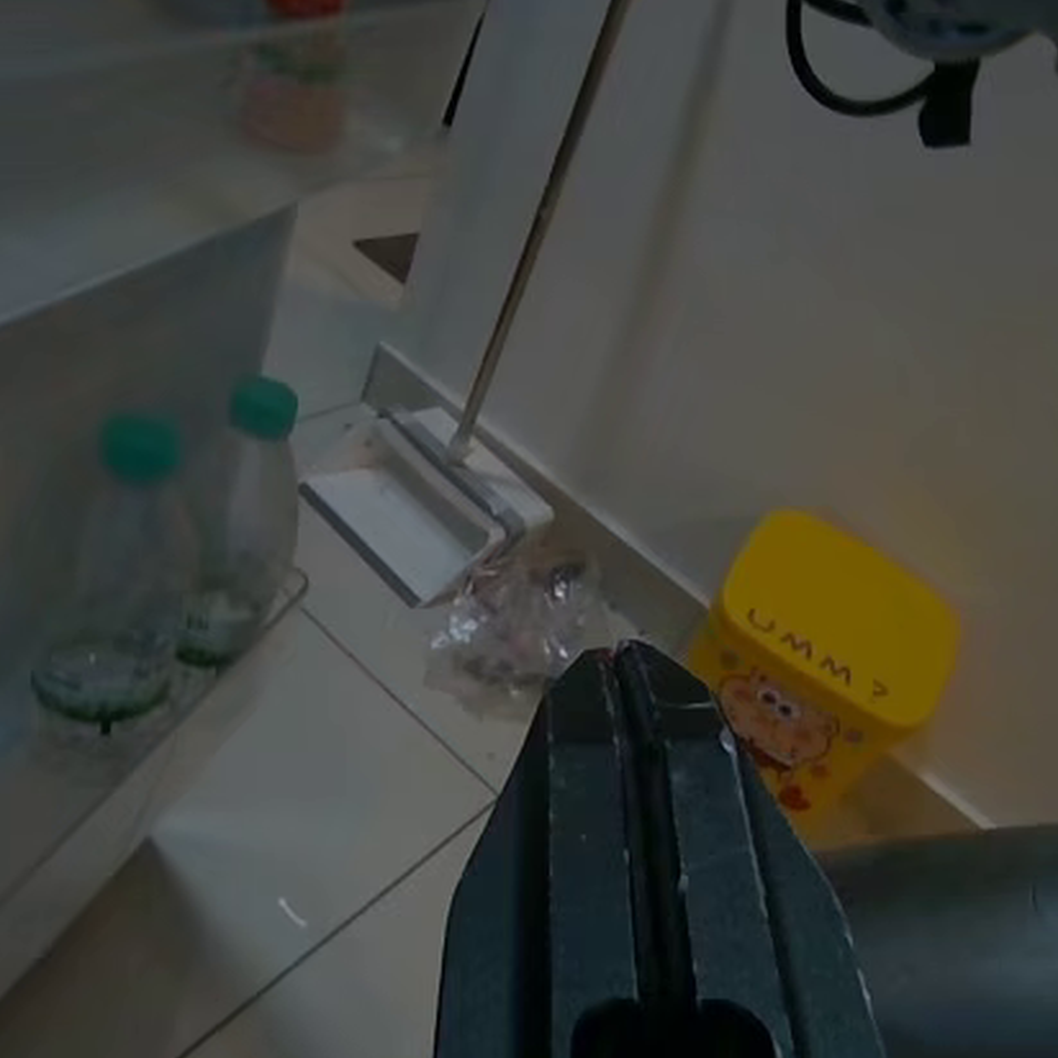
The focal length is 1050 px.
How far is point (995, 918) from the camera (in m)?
0.24
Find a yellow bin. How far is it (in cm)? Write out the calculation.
Pixel: (833, 645)
Endpoints: (724, 577), (899, 740)
Size in the image = sqrt((899 - 724)^2 + (740 - 577)^2) = 239 px
Physical size: about 19.8 cm
Distance = focal length * physical size / size in the image = 1050 * 19.8 / 239 = 87.0 cm
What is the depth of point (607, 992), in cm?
6.4
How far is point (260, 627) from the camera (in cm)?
46.6
